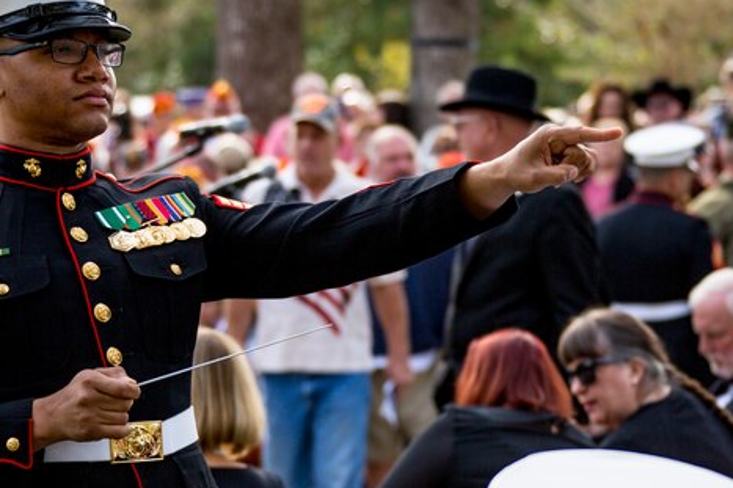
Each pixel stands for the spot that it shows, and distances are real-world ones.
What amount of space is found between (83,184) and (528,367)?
411 centimetres

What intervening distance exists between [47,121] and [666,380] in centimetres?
525

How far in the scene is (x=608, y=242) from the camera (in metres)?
18.3

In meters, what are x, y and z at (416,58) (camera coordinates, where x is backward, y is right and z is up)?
(-33.86, 0.45, 1.66)

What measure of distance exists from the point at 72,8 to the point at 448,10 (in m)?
26.5

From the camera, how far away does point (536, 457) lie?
16.8 feet

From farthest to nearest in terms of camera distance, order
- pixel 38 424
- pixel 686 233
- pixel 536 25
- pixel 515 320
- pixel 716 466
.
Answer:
pixel 536 25 → pixel 686 233 → pixel 515 320 → pixel 716 466 → pixel 38 424

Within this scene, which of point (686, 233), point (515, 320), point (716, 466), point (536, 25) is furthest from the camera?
point (536, 25)

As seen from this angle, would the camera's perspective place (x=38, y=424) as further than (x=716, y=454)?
No

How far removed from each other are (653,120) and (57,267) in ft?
66.3

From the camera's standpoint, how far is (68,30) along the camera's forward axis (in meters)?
7.19

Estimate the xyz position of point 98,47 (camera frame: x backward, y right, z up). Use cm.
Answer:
(-725, -51, 38)

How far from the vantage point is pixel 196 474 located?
7.21 m

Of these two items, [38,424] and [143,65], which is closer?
[38,424]

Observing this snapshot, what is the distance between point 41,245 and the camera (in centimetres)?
718

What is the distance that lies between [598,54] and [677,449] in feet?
144

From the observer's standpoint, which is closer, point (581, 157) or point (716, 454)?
point (581, 157)

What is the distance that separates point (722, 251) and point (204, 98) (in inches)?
564

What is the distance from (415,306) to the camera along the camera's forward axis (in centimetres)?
1930

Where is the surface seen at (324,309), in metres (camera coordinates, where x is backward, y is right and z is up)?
(-17.26, -0.19, -0.30)

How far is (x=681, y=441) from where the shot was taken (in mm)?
11562

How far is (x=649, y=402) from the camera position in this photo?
12.0m

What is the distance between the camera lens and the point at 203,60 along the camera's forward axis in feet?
222
